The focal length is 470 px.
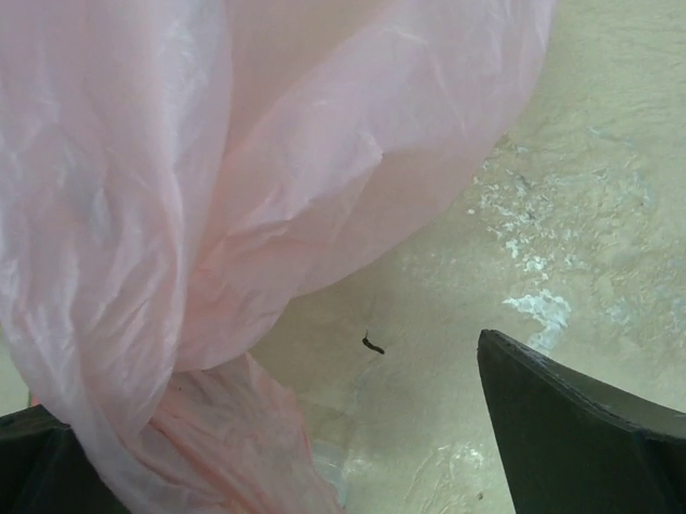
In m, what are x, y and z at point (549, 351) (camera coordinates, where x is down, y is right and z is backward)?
(0.048, 0.105, -0.234)

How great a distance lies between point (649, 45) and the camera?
9.23 inches

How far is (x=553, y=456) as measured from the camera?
9.2cm

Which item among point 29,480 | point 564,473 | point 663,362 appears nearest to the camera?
point 29,480

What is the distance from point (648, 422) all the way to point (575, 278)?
0.175 metres

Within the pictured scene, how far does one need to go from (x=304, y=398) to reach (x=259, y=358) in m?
0.031

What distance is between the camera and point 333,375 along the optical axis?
0.790 ft

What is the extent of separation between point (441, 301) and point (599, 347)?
0.273 ft

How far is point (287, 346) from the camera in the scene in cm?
24.3

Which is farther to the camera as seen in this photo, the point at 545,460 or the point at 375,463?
the point at 375,463

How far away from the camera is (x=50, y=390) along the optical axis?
8.2 centimetres

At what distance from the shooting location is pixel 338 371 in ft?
0.790

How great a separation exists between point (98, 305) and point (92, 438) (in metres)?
0.023

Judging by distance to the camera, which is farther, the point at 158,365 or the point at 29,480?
the point at 158,365

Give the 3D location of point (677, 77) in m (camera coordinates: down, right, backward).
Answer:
(-0.092, 0.171, -0.233)

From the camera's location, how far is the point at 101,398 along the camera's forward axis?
8.4 cm

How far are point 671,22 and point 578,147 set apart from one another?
0.080 metres

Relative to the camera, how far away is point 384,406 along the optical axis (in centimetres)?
23.9

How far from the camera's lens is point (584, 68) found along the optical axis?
9.31 inches

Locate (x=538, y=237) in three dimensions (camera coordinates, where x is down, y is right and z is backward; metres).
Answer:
(-0.010, 0.100, -0.236)

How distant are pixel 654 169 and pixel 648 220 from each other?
2.6cm

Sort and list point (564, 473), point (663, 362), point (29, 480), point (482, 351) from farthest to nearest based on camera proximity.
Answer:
point (663, 362), point (482, 351), point (564, 473), point (29, 480)

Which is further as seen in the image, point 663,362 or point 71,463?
point 663,362
